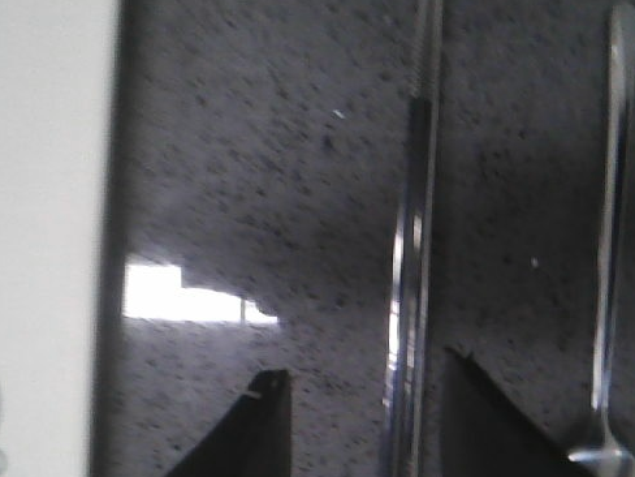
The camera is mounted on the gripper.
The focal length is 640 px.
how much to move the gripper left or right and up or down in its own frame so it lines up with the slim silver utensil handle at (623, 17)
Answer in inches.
right 3.1 inches, up 2.6 inches
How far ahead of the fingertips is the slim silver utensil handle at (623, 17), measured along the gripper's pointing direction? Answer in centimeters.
11.6 centimeters
